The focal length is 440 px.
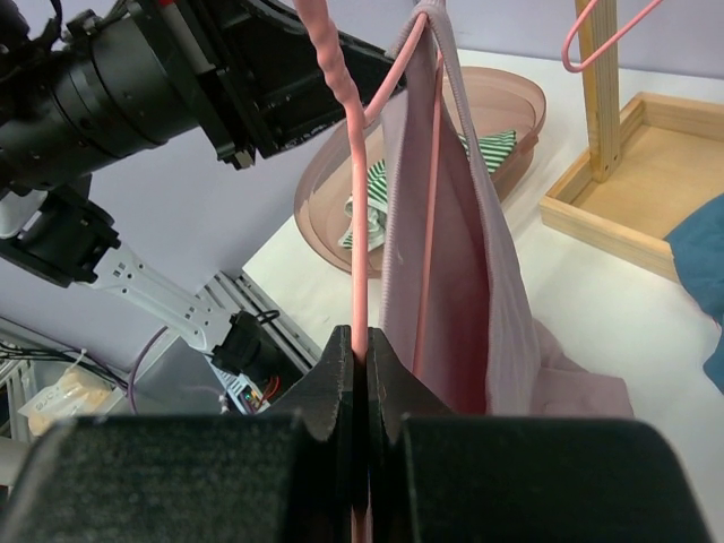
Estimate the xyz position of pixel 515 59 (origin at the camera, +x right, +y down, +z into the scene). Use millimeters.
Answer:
(307, -448, 907)

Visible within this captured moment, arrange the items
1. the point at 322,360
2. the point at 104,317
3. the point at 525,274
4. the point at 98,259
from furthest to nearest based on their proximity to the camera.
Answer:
the point at 104,317, the point at 525,274, the point at 98,259, the point at 322,360

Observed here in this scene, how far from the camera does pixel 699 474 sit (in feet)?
1.411

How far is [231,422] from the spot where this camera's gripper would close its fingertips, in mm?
116

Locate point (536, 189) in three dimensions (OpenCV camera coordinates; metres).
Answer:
(0.271, -0.138, 0.704)

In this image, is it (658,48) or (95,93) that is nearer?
(95,93)

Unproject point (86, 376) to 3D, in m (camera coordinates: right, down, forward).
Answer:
(-0.550, 0.196, 0.861)

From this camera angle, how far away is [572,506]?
0.029 meters

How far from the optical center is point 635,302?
0.543 m

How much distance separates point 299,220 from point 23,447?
0.745m

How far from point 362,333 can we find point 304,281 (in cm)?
71.2

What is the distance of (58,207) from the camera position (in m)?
0.458

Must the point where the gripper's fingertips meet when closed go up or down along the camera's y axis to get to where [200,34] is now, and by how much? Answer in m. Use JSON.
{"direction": "up", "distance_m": 0.121}

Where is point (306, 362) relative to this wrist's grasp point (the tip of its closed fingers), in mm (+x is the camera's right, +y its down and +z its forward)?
(-97, 122, 576)

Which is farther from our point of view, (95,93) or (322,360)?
(95,93)

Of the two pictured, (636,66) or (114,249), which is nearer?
(114,249)

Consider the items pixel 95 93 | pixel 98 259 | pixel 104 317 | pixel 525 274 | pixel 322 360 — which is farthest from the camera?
pixel 104 317

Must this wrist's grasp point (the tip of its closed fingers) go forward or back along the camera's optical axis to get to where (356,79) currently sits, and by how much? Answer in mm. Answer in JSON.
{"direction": "forward", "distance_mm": 75}

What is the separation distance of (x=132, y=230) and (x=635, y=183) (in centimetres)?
83.6

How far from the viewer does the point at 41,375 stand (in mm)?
1011

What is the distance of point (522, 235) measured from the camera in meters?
0.670

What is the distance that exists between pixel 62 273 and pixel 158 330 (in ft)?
1.600

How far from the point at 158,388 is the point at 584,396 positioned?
74.3 cm

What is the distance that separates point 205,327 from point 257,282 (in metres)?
0.294

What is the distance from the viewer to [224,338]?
630 mm

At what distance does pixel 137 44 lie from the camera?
0.189m

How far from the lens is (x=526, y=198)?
2.306 feet
